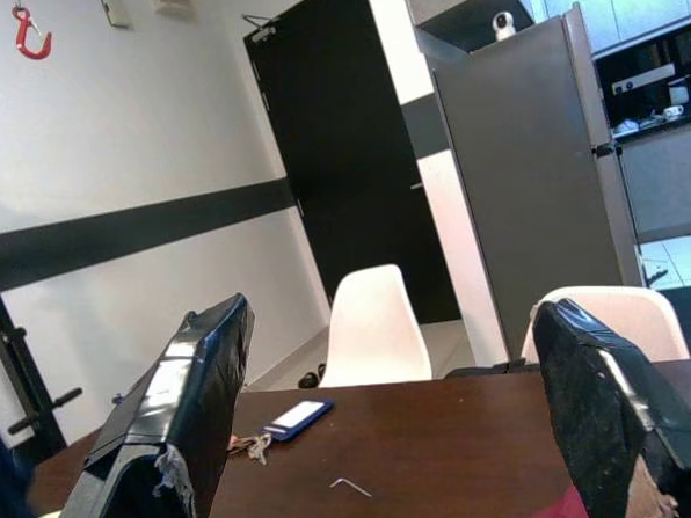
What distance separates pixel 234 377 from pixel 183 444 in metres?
0.023

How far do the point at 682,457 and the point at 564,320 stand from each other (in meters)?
0.032

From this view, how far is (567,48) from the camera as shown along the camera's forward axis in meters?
1.429

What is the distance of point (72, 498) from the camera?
0.212 feet

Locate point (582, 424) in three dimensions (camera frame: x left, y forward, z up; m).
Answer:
(-0.041, 0.082, -0.029)

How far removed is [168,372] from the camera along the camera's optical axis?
0.245 ft

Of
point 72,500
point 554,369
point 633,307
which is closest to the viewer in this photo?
point 72,500

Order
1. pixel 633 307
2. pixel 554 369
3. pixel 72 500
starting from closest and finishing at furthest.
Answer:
pixel 72 500
pixel 554 369
pixel 633 307

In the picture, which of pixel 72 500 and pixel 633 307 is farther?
pixel 633 307

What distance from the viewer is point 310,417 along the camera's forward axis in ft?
2.257

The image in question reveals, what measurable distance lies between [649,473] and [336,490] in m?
0.479

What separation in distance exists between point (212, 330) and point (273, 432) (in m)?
0.642

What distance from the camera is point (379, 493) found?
46.6 cm

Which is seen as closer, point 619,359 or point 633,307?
point 619,359

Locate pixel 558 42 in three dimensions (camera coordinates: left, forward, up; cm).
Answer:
(-65.4, 143.5, 66.7)

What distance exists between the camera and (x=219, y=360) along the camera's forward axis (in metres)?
0.082

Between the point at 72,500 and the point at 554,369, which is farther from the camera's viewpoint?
the point at 554,369

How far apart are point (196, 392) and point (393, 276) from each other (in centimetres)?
122.2

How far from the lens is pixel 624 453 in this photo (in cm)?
7.1

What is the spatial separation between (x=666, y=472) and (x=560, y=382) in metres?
0.026

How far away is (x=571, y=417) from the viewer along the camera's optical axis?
0.088 m

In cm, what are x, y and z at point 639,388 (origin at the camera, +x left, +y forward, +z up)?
(-4.4, 7.1, -2.0)

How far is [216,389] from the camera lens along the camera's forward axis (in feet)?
0.259
